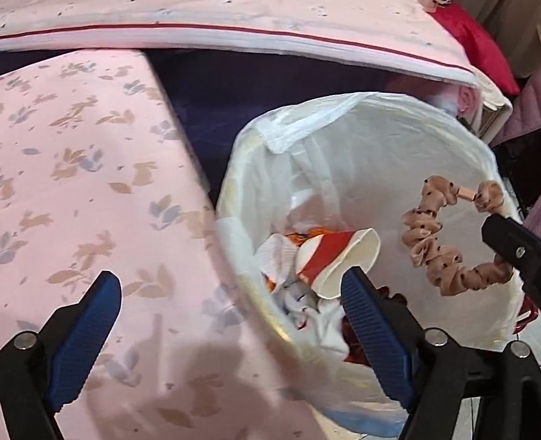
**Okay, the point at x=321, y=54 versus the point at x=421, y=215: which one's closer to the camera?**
the point at x=421, y=215

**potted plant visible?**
no

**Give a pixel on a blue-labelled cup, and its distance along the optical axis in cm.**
can't see any blue-labelled cup

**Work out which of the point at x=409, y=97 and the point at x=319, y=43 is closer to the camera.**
the point at x=409, y=97

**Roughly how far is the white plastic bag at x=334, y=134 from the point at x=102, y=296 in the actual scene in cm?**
25.9 cm

